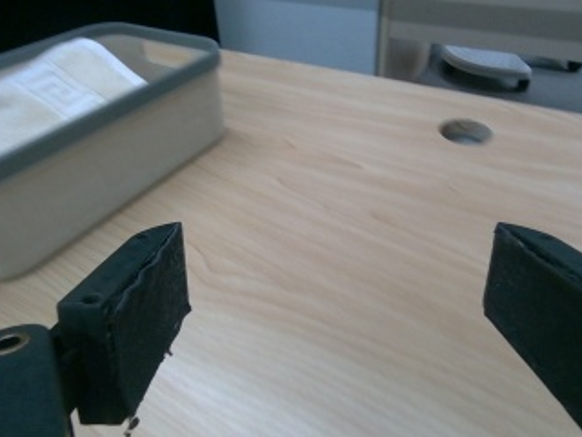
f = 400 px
(1) I want to know how far the basket near [99, 164] is from the camera. In cm, please. Tell me briefly.
Solution: That's 29.4 centimeters.
(2) I want to know how far the spot at [220, 223] is from the camera. In cm, please. Tell me briefly.
Solution: That's 30.9 centimeters.
(3) I want to know how far the spot at [60, 24] is from the camera. In cm, please. Tell me briefly.
Solution: That's 108.6 centimeters.
